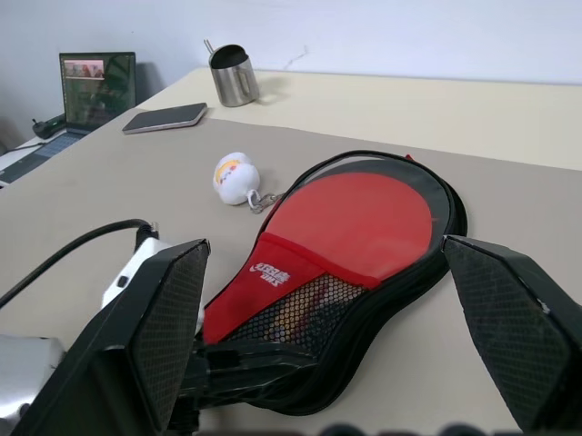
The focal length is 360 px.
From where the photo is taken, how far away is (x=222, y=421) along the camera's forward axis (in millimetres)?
250

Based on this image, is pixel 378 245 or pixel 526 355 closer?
pixel 526 355

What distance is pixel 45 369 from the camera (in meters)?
0.17

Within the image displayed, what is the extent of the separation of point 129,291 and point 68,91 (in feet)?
3.88

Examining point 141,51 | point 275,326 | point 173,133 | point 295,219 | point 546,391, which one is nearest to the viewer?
point 546,391

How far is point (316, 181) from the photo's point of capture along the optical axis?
0.39 meters

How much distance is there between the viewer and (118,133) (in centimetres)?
67.5

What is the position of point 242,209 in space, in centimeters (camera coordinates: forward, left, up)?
(41.4, 5.3, 1.1)

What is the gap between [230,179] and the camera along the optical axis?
381 millimetres

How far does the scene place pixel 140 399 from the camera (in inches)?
2.48

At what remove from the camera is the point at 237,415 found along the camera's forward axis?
0.823ft

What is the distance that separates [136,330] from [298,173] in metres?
0.39

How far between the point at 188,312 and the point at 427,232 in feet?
0.86

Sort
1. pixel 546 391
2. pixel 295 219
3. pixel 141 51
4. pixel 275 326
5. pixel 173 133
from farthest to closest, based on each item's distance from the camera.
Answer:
pixel 141 51
pixel 173 133
pixel 295 219
pixel 275 326
pixel 546 391

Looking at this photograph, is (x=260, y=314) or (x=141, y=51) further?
(x=141, y=51)

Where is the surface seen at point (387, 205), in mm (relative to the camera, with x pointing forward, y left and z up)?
(339, -94, 13)

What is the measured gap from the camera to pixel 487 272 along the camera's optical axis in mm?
81

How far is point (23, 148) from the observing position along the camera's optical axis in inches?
42.85

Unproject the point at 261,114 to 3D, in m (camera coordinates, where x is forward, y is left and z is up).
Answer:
(0.596, 0.045, 0.174)

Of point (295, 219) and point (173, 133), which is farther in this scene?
point (173, 133)

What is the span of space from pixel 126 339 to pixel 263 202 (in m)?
0.34

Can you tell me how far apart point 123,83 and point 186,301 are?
38.66 inches

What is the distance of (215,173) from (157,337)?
0.34m
